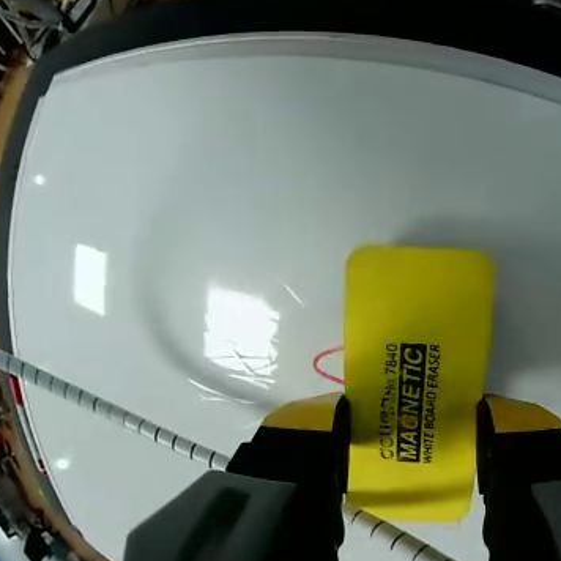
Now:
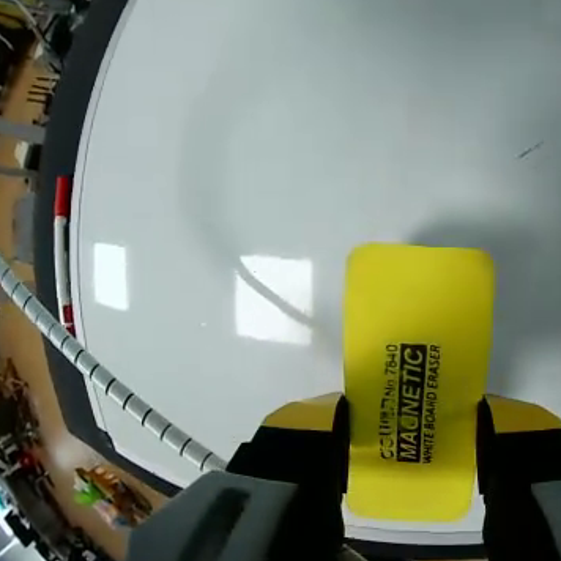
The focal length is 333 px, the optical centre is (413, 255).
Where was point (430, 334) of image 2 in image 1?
moved
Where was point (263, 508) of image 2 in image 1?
on the gripper
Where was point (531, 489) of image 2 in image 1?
on the gripper
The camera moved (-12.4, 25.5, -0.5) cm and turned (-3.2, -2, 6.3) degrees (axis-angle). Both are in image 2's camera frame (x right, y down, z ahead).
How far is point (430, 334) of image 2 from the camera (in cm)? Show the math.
Match in image 1: it moved, so can't triangulate
Estimated depth ≈ 9.5 cm
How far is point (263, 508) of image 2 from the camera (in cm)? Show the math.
Match in image 1: it moves with the camera, so can't triangulate
Estimated depth ≈ 4.5 cm
